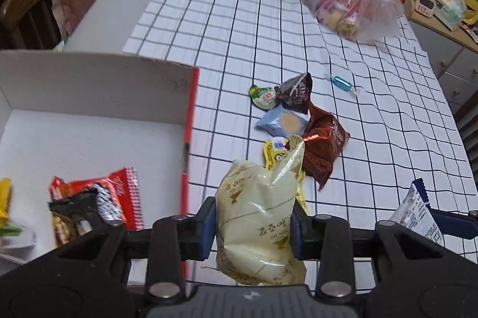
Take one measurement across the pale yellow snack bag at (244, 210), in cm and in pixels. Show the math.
Actual span ≈ 3.4 cm
Endpoints: (217, 210), (292, 210)
Apparent span = 292 - 217 = 75 px
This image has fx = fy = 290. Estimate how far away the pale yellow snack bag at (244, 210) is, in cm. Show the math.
Depth = focal length · actual span / apparent span = 290 · 3.4 / 75 = 13.1 cm
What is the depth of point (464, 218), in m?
0.172
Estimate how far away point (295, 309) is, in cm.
5.3
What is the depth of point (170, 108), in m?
0.347
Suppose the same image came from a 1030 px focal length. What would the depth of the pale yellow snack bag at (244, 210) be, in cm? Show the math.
Depth = focal length · actual span / apparent span = 1030 · 3.4 / 75 = 46.7 cm
